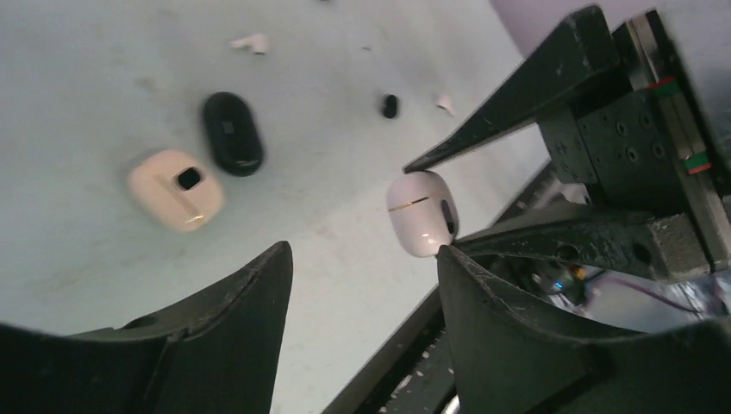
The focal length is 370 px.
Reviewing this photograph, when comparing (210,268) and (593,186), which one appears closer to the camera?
(593,186)

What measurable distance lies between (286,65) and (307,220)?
0.151m

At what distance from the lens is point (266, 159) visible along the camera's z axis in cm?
30.1

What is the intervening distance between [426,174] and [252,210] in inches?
5.79

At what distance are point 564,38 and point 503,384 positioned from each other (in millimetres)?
107

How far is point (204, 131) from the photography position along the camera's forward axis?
0.278 metres

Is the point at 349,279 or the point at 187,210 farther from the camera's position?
the point at 349,279

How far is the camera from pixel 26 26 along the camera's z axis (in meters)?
0.233

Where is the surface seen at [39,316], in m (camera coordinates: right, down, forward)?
(-0.175, 0.058, 0.195)

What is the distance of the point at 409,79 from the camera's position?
0.443 m

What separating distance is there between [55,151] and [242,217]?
0.117 meters

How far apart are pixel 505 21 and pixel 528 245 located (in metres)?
0.661

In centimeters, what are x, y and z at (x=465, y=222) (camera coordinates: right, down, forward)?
(11.0, 1.7, 42.2)

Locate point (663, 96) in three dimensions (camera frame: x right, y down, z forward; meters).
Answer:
(0.090, -0.034, 0.112)

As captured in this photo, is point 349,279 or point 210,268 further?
point 349,279

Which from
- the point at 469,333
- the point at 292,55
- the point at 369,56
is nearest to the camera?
the point at 469,333

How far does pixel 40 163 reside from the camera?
0.707 feet

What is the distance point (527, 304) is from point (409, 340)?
10.23 inches

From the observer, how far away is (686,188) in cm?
11.1

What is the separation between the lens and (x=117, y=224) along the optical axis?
0.228 m

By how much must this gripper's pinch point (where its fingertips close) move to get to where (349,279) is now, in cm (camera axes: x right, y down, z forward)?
(-1.3, 4.2, 16.1)

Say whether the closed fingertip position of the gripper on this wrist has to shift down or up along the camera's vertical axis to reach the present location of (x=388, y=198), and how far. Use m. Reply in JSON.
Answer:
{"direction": "up", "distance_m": 0.022}

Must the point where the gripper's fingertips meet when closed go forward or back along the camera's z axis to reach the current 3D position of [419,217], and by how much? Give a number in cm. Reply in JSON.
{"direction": "forward", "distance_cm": 3.4}

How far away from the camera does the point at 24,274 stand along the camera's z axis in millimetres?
197

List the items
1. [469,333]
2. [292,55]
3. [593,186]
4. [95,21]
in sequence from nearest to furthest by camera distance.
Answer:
1. [469,333]
2. [593,186]
3. [95,21]
4. [292,55]

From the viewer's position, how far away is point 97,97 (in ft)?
0.800

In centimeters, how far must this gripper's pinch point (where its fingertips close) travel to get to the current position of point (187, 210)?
14.0
